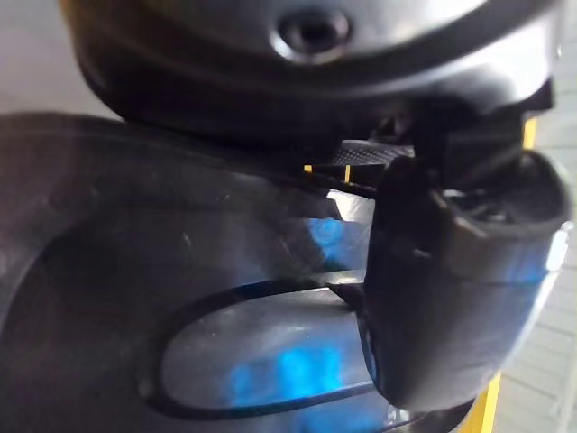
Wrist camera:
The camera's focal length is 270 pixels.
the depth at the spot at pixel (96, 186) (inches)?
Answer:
I'd say 2.5 inches.
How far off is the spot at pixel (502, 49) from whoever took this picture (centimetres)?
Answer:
Approximately 3.3 centimetres.
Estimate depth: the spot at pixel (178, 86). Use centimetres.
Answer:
4.3 centimetres or so.
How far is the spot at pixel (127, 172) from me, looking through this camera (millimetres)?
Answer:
The spot at pixel (127, 172) sits about 64 millimetres away.
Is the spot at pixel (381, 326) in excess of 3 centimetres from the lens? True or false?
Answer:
true
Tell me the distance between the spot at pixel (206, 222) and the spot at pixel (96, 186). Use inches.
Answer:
That's roughly 1.0 inches.
